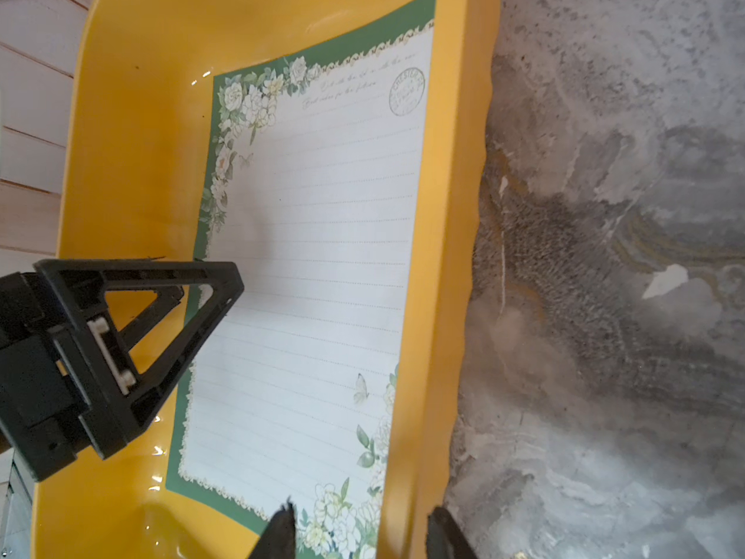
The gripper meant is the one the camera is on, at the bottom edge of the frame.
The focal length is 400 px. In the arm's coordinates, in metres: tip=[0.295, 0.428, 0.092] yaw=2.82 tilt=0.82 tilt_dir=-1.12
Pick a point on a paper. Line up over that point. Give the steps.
Paper: at (309, 202)
Going straight down, the gripper lands at: (480, 462)
Error right in the picture ~ -0.086 m
Error up in the picture ~ 0.110 m
Picture right, in the arm's axes = (cos(yaw), sin(yaw)) = (cos(2.82), sin(2.82)) = (-0.949, 0.316)
Picture up, in the arm's axes = (-sin(yaw), cos(yaw)) = (-0.316, -0.949)
Move = error right * picture right + error up * picture up = -0.086 * (-0.949, 0.316) + 0.110 * (-0.316, -0.949) = (0.047, -0.132) m
Goal = tip + move = (0.295, 0.428) + (0.047, -0.132) = (0.342, 0.296) m
Length of the move = sqrt(0.047**2 + (-0.132)**2) = 0.140 m
Lined up before the move (within 0.02 m)? 0.140 >= 0.02, so no
